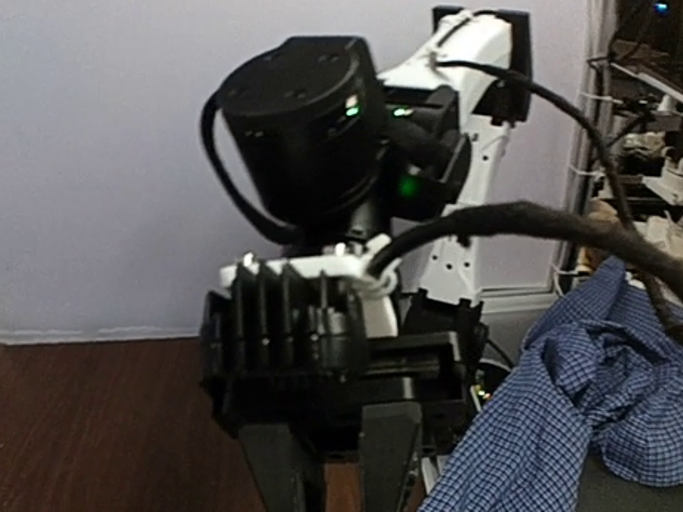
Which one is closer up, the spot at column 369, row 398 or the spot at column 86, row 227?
the spot at column 369, row 398
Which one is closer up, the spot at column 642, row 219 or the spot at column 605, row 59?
the spot at column 605, row 59
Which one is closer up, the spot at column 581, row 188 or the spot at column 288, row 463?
the spot at column 288, row 463
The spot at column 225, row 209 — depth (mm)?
686 mm
